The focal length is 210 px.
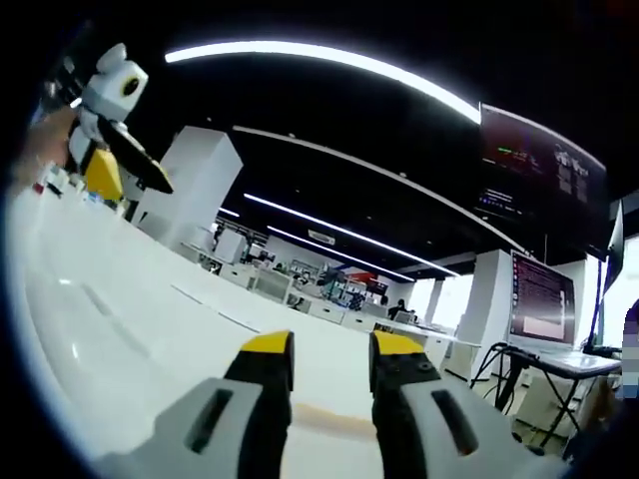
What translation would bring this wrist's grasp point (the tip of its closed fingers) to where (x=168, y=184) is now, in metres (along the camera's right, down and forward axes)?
(-0.190, -0.119, 0.045)

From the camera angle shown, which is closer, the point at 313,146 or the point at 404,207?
the point at 313,146

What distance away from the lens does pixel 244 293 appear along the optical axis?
2.941 feet

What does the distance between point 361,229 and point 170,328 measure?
480.7 centimetres

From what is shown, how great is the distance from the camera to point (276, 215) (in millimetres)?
5049

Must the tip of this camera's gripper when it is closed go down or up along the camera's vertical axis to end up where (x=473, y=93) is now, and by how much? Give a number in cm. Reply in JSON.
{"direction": "up", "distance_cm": 147.5}

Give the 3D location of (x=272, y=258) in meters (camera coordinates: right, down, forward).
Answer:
(-1.470, 0.413, 5.049)

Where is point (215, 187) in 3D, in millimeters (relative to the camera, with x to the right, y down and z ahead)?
(-2000, -949, 3129)

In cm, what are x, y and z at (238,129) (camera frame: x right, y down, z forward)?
(-151.0, -182.9, 279.9)

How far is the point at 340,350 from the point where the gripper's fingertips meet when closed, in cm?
52.7

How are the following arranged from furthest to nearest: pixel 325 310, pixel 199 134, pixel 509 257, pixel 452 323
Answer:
pixel 452 323
pixel 509 257
pixel 199 134
pixel 325 310

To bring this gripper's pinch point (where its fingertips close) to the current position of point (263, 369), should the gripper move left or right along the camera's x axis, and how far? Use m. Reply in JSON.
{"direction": "left", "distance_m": 0.039}

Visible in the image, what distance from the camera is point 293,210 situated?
488.1cm

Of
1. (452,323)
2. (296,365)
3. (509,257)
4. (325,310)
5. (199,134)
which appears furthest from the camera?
(452,323)

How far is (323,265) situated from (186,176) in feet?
11.776

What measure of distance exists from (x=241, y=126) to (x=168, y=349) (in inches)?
138.79

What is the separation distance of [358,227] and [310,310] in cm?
291.7

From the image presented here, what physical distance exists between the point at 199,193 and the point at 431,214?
3908 millimetres

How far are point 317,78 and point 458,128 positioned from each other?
1670 millimetres

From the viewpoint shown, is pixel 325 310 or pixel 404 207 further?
pixel 404 207

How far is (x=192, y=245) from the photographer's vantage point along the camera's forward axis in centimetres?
241.5

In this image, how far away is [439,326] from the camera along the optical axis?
4.577 metres

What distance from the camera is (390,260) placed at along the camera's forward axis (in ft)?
16.597

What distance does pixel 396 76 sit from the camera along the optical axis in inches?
48.57

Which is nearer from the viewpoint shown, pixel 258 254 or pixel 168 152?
pixel 168 152

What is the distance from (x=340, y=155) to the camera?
2649 millimetres

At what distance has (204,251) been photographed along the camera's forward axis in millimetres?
2447
